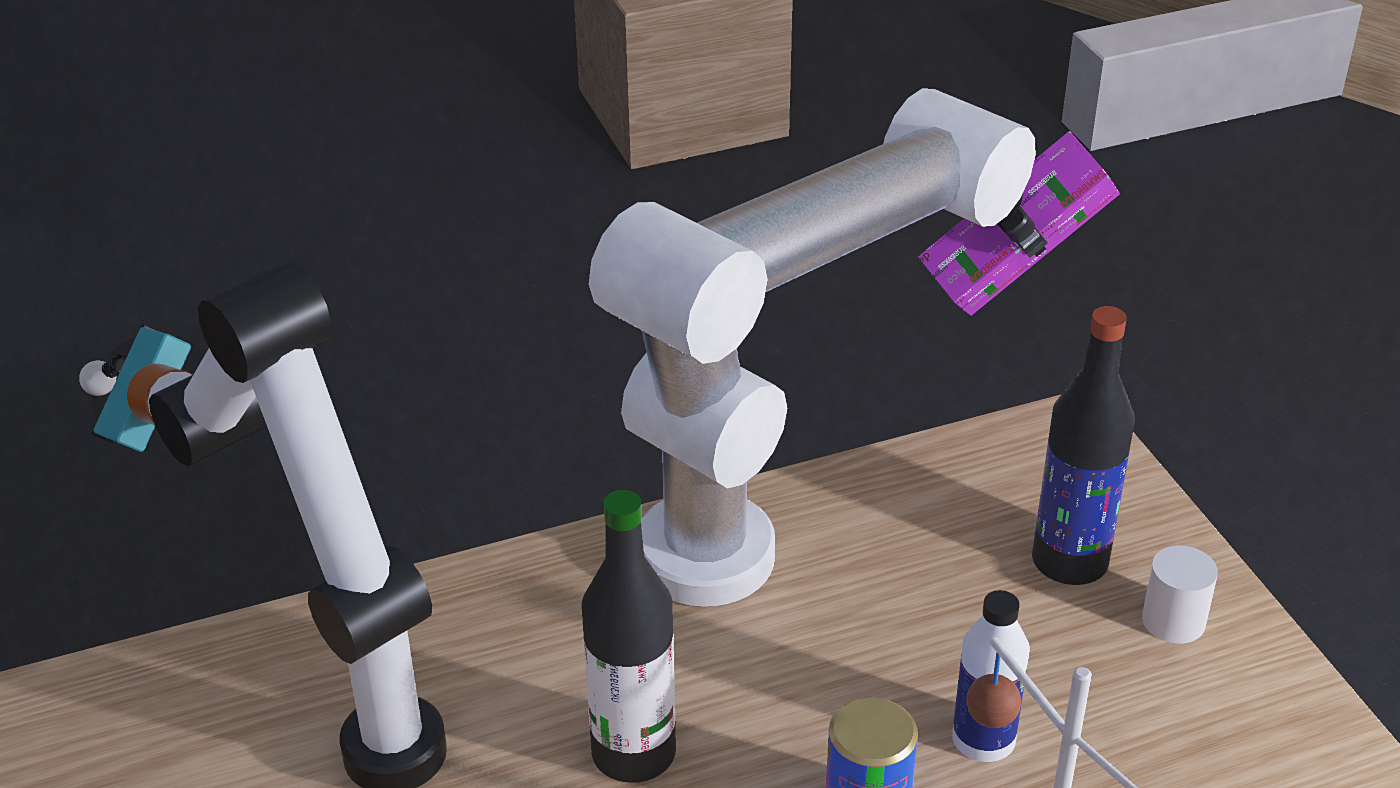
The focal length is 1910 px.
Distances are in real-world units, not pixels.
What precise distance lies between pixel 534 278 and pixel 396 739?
1.917 m

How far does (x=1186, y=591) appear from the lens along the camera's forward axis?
176.0 cm

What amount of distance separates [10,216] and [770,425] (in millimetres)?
2391

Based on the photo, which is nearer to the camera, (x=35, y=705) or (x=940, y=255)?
(x=35, y=705)

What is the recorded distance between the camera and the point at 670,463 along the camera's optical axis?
1785mm

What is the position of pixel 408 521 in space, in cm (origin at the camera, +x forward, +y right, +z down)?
(300.4, -45.9, 20.1)

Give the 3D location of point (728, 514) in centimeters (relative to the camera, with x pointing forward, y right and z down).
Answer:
(181.2, 2.7, 11.5)

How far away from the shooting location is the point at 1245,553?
2.934 metres

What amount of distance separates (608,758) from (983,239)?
0.756 m

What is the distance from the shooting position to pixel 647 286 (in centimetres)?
160.4

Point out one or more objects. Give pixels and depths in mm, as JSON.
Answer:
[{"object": "bottle", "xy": [629, 653], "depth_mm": 1576}]

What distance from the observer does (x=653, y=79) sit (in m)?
3.668

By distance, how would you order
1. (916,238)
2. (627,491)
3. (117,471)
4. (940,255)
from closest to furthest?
(627,491)
(940,255)
(117,471)
(916,238)

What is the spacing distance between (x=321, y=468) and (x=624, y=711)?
0.336 meters

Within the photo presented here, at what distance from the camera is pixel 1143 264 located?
3.521 meters

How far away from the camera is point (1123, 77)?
12.235ft

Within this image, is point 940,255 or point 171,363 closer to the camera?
point 171,363

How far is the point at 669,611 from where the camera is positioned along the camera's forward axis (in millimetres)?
1583
